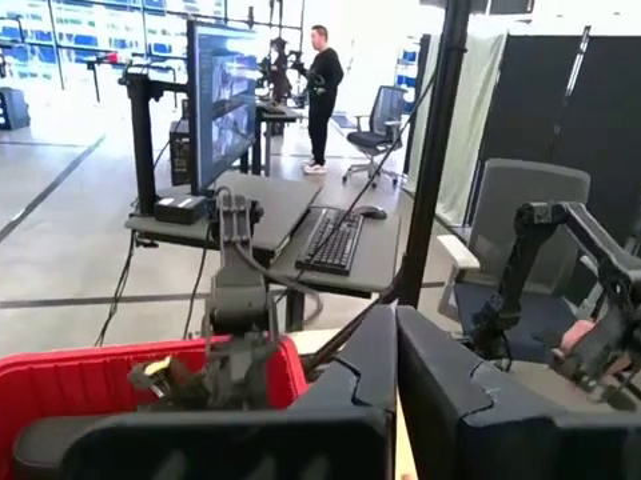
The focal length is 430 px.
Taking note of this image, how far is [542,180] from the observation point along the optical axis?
6.042 ft

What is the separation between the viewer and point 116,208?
3941 millimetres

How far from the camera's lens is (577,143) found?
3.045 m

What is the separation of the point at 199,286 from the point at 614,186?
2.841 metres

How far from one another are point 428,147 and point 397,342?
73.0cm

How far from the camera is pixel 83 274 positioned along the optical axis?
116.59 inches

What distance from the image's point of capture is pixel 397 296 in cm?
89.4

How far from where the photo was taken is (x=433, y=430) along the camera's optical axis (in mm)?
73

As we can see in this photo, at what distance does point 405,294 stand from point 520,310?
1.035 ft

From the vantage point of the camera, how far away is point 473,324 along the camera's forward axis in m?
1.056

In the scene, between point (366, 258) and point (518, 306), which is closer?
point (518, 306)

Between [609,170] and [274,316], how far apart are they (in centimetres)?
308.6

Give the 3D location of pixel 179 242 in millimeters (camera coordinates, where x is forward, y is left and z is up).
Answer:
(1292, 407, -6)

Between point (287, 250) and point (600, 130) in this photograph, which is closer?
point (287, 250)

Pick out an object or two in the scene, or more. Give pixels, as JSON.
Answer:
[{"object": "person", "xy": [322, 80]}]

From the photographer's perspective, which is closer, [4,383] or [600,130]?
[4,383]

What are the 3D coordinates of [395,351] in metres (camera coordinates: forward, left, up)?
(0.080, -0.014, -0.021)

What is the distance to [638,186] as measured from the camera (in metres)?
2.588
